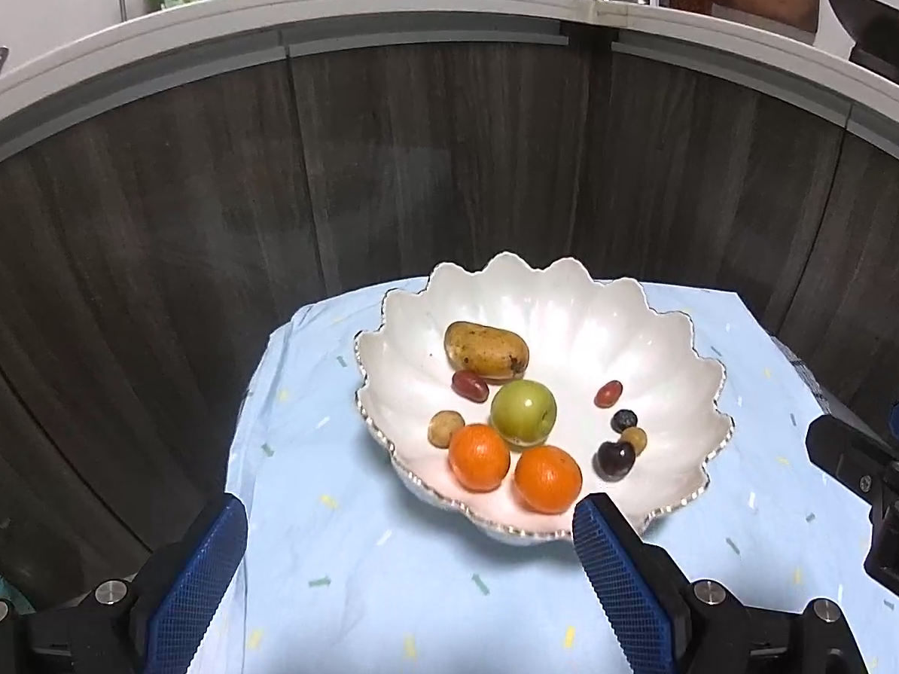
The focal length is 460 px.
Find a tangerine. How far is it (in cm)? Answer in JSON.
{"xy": [547, 471], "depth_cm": 27.5}
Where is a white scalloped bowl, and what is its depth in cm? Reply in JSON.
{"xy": [588, 331], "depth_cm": 40.3}
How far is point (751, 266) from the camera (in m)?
0.461
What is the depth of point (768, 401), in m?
0.351
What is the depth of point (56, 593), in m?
0.552
